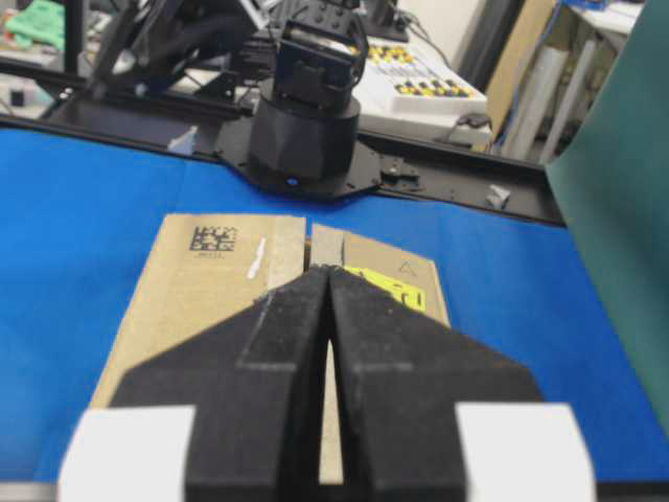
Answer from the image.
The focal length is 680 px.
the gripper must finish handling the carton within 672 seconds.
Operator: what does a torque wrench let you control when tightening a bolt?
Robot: how much twisting force is applied
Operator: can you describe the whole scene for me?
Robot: a cardboard box with a printed square code and a yellow label sits on a blue surface, with a dark gripper with white-tipped parts reaching in from the bottom. behind it there's a black round-based machine on a dark rail, with a cluttered area further back. a teal sheet-like surface runs down the right side.
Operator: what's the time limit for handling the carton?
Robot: the time limit is 672 seconds.
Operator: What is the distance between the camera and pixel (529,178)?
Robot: 39.7 inches
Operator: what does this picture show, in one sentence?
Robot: it shows a black gripper with white ends in front of a cardboard box on a blue surface, with black machinery and clutter behind.
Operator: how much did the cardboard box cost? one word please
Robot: unknown
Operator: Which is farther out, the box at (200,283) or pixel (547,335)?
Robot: Pixel (547,335)
